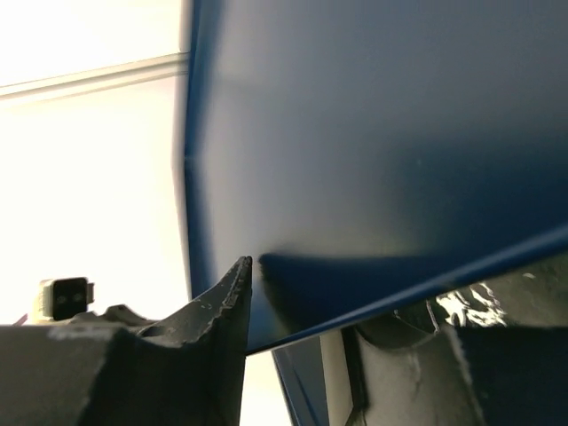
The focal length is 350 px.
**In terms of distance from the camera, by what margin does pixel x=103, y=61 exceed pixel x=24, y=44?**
Around 0.104 meters.

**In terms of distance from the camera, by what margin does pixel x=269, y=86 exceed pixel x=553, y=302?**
Around 0.058 meters.

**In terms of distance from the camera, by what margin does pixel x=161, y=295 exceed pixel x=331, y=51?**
Around 0.567 meters.

